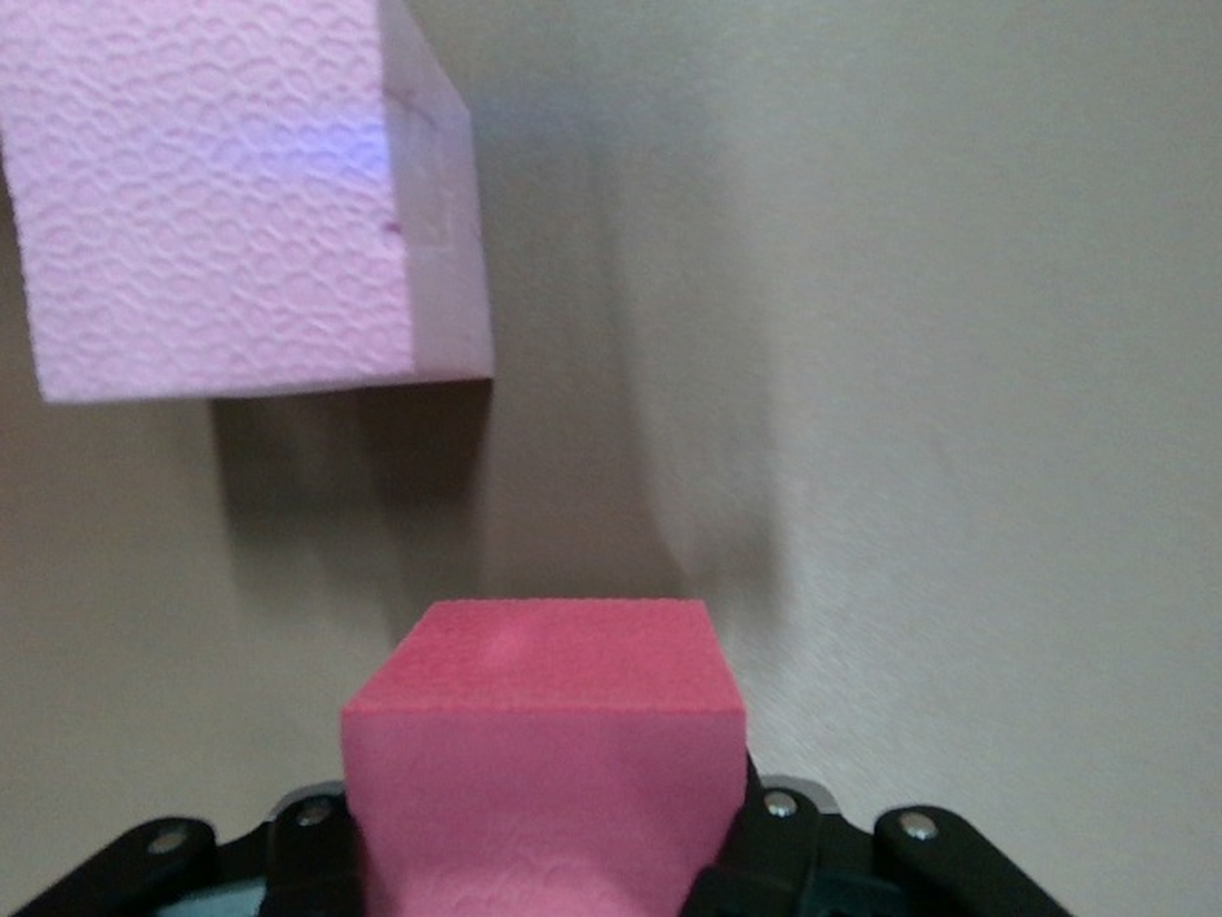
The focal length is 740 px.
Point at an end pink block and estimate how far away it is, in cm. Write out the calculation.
Location: (545, 753)
Edges: (344, 758), (745, 758)
Span in the image = 745 − 344 = 401 px
True span ≈ 5.8 cm
Depth = focal length × true span ÷ span in the image = 740 × 5.8 ÷ 401 = 10.7 cm
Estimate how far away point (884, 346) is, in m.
0.166
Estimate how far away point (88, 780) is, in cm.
18.6
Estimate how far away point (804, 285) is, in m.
0.165
